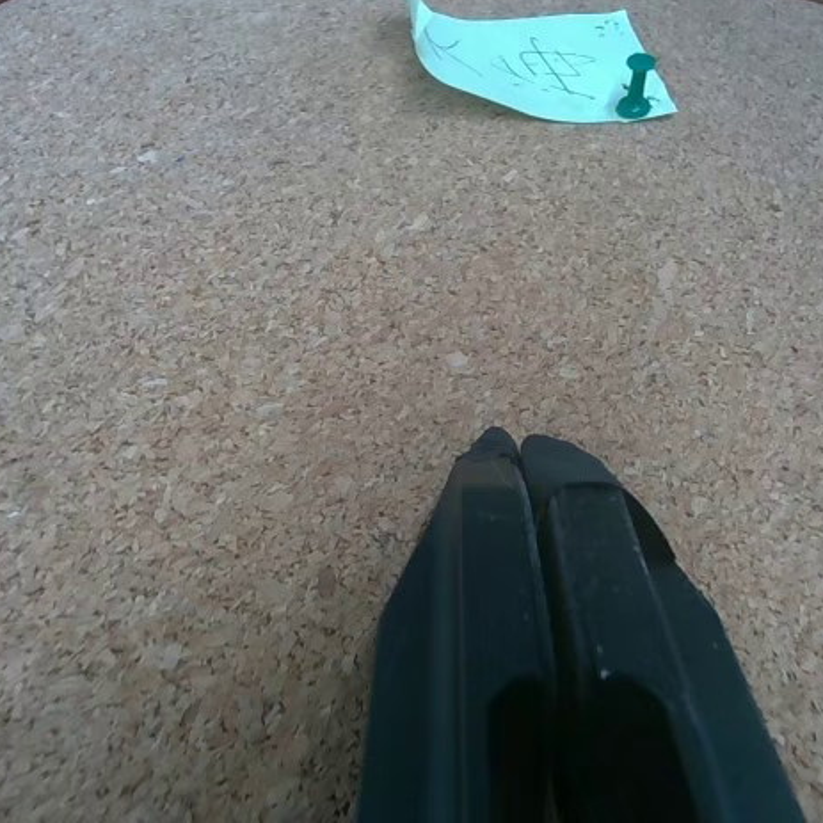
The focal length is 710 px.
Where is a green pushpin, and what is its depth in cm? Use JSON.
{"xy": [635, 87], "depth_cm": 16.5}
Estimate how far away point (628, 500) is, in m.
0.082
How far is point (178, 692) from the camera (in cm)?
8.7
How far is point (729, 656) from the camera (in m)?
0.065
